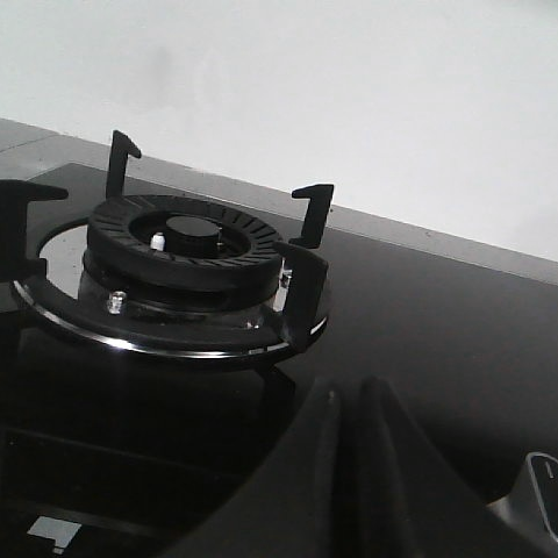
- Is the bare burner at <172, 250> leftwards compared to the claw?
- yes
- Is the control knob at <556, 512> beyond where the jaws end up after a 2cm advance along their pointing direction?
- yes
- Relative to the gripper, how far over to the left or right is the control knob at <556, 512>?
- right 6.5cm
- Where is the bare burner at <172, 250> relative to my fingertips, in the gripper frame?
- left 9.9cm; down 3.9cm; forward 20.9cm
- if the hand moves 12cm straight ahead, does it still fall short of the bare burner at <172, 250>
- yes
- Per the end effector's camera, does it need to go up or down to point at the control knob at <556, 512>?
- down
